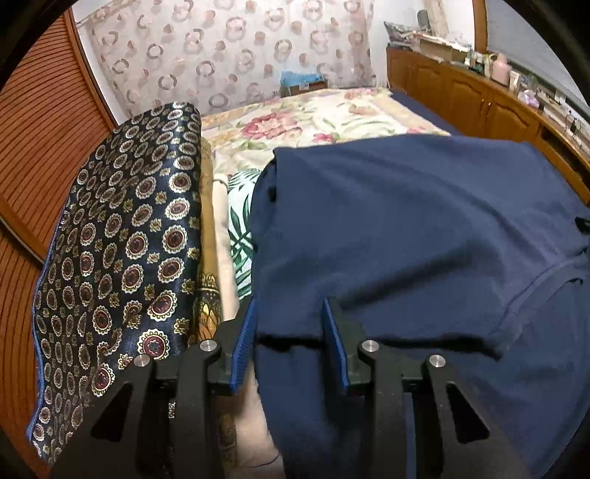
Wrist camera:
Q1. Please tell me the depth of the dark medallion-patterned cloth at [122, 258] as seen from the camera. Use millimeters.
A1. 108 mm.

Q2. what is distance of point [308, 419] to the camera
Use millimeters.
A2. 96 mm.

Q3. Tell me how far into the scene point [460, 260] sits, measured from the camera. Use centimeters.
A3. 12.6 cm.

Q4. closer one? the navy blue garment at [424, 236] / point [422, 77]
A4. The navy blue garment at [424, 236].

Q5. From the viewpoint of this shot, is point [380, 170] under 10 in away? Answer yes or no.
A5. Yes.

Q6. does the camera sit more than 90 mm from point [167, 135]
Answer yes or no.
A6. Yes.

